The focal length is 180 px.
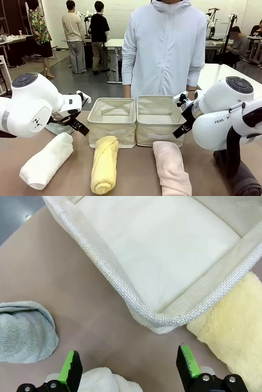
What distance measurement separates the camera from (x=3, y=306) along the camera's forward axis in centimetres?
15.5

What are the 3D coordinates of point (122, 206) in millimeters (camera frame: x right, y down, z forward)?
(-13, -146, 270)

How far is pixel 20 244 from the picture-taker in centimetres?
29.1

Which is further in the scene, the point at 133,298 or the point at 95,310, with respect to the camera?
the point at 95,310

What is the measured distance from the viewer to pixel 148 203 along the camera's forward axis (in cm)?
26.5

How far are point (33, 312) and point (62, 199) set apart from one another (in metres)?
0.164

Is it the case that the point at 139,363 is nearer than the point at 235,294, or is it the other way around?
the point at 235,294

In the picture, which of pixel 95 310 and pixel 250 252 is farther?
pixel 95 310

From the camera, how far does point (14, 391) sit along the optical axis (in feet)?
0.799

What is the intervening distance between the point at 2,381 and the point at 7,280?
20.1 centimetres

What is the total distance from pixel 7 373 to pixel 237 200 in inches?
18.83

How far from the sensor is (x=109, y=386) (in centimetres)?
17.5

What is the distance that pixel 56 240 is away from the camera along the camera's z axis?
28.1 cm

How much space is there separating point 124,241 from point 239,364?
227mm

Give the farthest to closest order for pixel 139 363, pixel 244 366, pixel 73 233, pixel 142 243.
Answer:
pixel 142 243, pixel 139 363, pixel 244 366, pixel 73 233

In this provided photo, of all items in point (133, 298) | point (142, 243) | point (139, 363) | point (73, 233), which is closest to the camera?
point (133, 298)

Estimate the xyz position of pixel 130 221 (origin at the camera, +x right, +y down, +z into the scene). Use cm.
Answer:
(0.0, -11.5, 26.3)

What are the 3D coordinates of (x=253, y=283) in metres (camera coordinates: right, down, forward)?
(0.134, -0.013, 0.161)

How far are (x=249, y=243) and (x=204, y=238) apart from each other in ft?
0.377

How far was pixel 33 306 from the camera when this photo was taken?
20.8cm

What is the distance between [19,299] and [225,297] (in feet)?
1.025

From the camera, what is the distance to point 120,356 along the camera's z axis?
0.237 meters

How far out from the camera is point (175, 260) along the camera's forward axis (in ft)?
0.803
